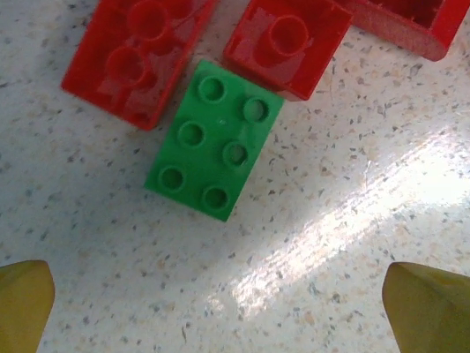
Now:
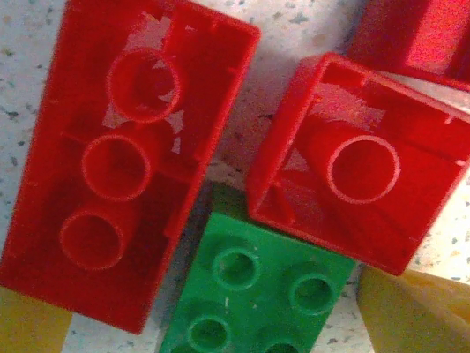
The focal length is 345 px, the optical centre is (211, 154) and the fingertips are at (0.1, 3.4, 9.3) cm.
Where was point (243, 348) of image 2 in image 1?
[213, 147]
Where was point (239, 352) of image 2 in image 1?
[209, 149]
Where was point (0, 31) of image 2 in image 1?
out of view
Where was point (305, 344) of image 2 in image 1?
[252, 150]
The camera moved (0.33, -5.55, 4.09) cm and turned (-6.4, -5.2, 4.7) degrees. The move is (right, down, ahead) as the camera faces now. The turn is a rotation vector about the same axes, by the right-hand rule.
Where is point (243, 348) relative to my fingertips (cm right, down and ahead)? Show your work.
Same point in image 1: (213, 147)
Lens distortion: small
Corrected for the turn = (213, 147) rotated by (6.4, 5.2, -4.7) degrees = (242, 107)
Disparity in y = 107 - 348 = -241 px
Pixels from centre = 107 - 154 = -47 px
Depth = (focal length * move down - pixels from centre * move ahead) / disparity = (345 * (-5.55) - (-47) * 4.09) / (-241) = (-1914.75 - (-192.23)) / (-241) = -1722.52 / (-241) = 7.1 cm
Right of the camera = (x - centre x) * depth / focal length = (243 - 211) * 7.1 / 345 = 0.7 cm
Down from the camera = (y - centre y) * depth / focal length = (348 - 154) * 7.1 / 345 = 4.0 cm
From the fingertips = (right, down, depth) - fingertips = (0.7, 4.0, 7.1) - (0.1, 3.4, 9.3) = (0.6, 0.6, -2.2) cm
If I closed now, would that point be between the fingertips? yes
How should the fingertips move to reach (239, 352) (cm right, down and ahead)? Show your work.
Same point in image 1: (209, 149)
Lens distortion: small
Corrected for the turn = (209, 149) rotated by (6.4, 5.2, -4.7) degrees = (238, 109)
Disparity in y = 109 - 352 = -243 px
Pixels from centre = 109 - 154 = -45 px
Depth = (focal length * move down - pixels from centre * move ahead) / disparity = (345 * (-5.55) - (-45) * 4.09) / (-243) = (-1914.75 - (-184.05)) / (-243) = -1730.7 / (-243) = 7.1 cm
Right of the camera = (x - centre x) * depth / focal length = (239 - 211) * 7.1 / 345 = 0.6 cm
Down from the camera = (y - centre y) * depth / focal length = (352 - 154) * 7.1 / 345 = 4.1 cm
From the fingertips = (right, down, depth) - fingertips = (0.6, 4.1, 7.1) - (0.1, 3.4, 9.3) = (0.5, 0.7, -2.2) cm
If I closed now, would that point be between the fingertips? yes
